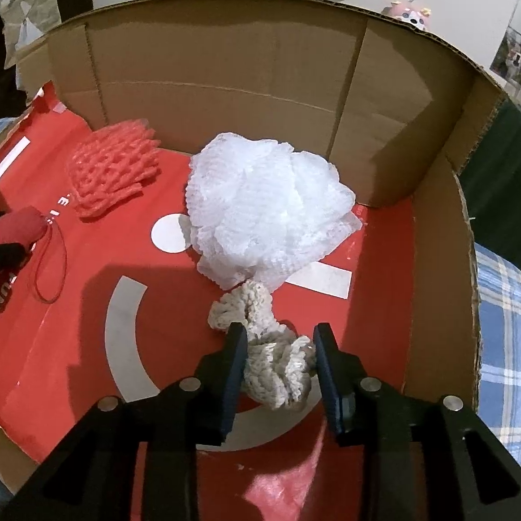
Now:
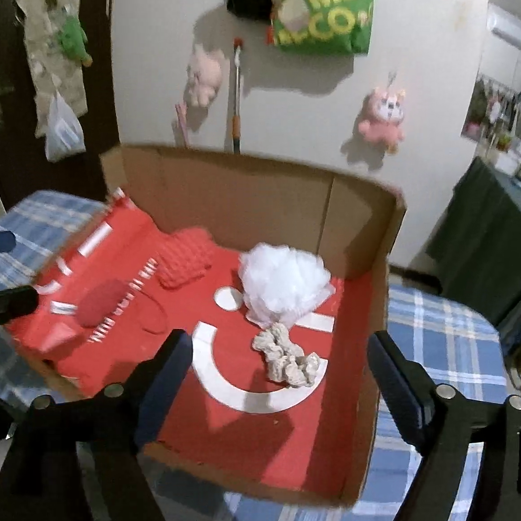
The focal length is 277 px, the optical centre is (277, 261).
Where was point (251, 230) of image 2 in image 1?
[220, 123]
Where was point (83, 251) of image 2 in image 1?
out of view
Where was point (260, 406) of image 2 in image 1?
hidden
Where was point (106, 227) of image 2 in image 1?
[23, 142]
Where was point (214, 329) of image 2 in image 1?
[143, 291]
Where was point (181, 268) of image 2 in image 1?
[97, 184]
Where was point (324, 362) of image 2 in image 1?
hidden
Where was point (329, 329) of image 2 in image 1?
[343, 294]
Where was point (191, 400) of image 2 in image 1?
hidden
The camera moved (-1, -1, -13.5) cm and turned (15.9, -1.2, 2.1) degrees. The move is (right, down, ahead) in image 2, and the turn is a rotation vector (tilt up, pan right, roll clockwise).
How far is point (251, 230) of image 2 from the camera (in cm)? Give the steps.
In image 1: (220, 123)
Lens distortion: too large to triangulate
Depth ≈ 33.9 cm
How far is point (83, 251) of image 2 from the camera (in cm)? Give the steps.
In image 1: out of view, so can't triangulate
Depth ≈ 29.2 cm
